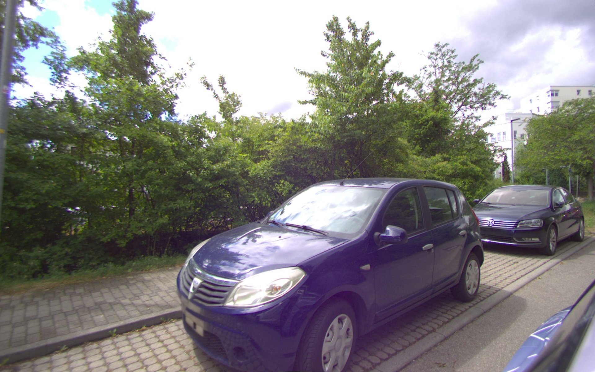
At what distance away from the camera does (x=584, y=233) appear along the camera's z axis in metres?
8.05

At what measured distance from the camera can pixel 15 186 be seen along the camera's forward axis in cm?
522

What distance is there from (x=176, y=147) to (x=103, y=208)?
7.36 feet

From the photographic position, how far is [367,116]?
10.2 meters

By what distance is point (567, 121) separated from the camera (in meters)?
14.9

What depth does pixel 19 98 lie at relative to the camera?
240 inches

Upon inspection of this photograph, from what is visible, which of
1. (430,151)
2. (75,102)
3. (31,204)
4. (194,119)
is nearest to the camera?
(31,204)

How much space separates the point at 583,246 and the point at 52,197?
1139 cm

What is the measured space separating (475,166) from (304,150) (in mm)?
9973

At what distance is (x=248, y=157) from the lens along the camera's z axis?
33.0 ft

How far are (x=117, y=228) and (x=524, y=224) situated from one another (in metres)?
8.51

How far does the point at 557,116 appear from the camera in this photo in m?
14.4

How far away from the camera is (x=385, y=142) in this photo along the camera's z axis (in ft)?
33.4

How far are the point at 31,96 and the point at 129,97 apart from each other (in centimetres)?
212

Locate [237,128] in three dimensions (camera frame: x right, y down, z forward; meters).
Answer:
(-1.93, -1.77, 10.54)

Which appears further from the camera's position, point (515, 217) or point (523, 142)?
point (523, 142)

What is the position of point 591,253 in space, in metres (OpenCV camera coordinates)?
(6.46, 1.48, 6.67)

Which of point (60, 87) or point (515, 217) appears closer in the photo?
point (60, 87)

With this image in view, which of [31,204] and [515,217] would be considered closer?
[31,204]

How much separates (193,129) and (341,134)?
3.93 meters

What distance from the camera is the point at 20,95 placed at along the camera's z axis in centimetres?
604

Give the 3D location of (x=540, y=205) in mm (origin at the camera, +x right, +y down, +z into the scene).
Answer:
(5495, 498, 6835)

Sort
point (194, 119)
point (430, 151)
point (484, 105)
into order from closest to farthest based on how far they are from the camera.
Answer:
point (194, 119)
point (430, 151)
point (484, 105)
